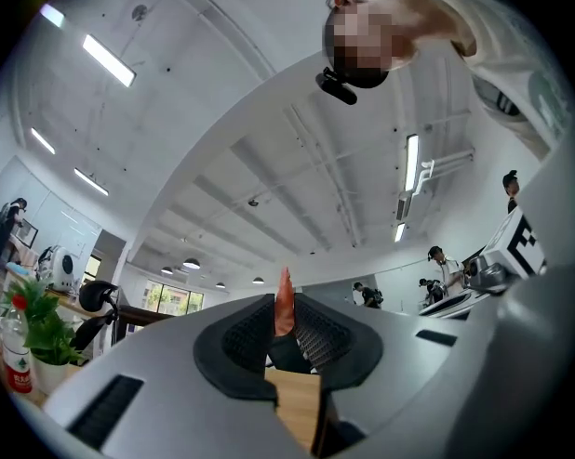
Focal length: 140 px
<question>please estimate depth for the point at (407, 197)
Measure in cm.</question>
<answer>The depth is 237.4 centimetres.</answer>
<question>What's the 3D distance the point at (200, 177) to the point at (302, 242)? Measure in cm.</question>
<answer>Estimated: 435.8 centimetres.</answer>
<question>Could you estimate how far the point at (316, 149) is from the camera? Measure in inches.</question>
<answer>It's about 85.4 inches away.</answer>
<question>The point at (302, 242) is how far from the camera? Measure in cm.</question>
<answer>About 583.0 centimetres.</answer>
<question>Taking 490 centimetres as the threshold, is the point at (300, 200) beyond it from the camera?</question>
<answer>no</answer>
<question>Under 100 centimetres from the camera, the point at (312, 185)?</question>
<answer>no</answer>
